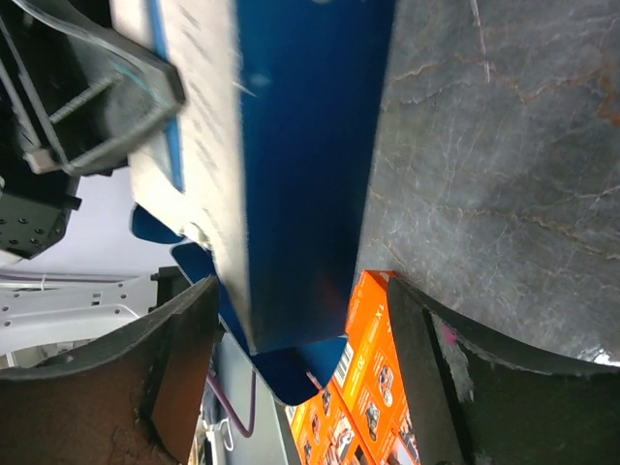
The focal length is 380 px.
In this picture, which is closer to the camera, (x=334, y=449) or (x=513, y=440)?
(x=513, y=440)

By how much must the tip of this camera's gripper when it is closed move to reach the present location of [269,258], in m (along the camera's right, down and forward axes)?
(-0.008, -0.014, -0.048)

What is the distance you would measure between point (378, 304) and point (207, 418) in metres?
0.688

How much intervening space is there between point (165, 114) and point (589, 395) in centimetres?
13.9

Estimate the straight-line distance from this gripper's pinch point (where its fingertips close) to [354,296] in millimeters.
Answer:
142

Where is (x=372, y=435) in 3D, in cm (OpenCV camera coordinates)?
(4.2, 13.3, 24.7)

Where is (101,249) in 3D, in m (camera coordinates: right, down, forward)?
(-0.409, 0.031, 0.745)

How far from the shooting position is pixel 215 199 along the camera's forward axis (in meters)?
0.120

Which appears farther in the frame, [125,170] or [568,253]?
[125,170]

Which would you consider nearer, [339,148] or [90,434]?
[90,434]

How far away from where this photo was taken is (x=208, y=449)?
72.1 centimetres

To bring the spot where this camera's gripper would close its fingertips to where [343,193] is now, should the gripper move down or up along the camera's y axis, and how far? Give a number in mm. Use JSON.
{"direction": "up", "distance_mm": 31}

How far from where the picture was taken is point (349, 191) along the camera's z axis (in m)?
0.096

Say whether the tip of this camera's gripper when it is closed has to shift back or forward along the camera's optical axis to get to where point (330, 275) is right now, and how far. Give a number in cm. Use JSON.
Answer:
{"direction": "back", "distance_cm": 3.6}

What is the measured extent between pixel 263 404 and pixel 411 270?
362 mm

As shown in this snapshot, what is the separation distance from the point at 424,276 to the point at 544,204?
0.299 ft

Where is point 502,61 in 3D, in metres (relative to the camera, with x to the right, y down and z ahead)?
(0.106, -0.094, 0.205)

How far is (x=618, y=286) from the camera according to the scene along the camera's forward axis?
147mm

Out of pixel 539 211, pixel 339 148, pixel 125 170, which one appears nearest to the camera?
pixel 339 148

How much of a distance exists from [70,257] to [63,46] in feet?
2.244

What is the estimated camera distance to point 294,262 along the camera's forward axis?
0.104 m

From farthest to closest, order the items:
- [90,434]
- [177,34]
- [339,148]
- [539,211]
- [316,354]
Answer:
[539,211] > [316,354] > [177,34] > [339,148] > [90,434]

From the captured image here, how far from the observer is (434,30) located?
10.20 inches

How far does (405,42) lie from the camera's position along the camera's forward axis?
289 mm

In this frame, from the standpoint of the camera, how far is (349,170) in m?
0.093

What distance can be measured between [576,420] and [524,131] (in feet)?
0.578

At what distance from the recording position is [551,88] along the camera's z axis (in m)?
0.178
